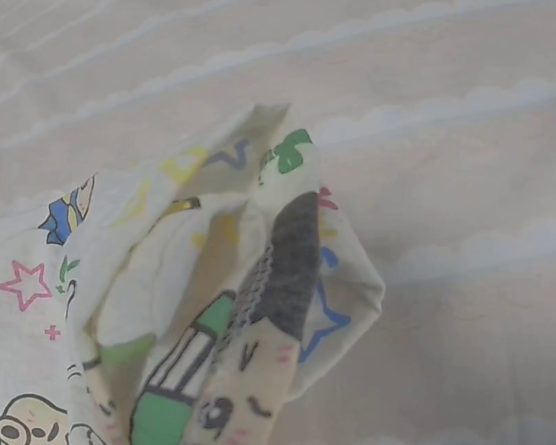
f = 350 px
1. Given the surface at (379, 225) and the surface at (400, 53), return the one closer to the camera.
The surface at (379, 225) is nearer.
2. The surface at (409, 144) vs the surface at (35, 61): is the first one nearer the camera? Write 1 for yes and 0 for no.
1
3. What's the camera depth reading for the surface at (407, 118)? Roughly is fine.
Around 7 inches.
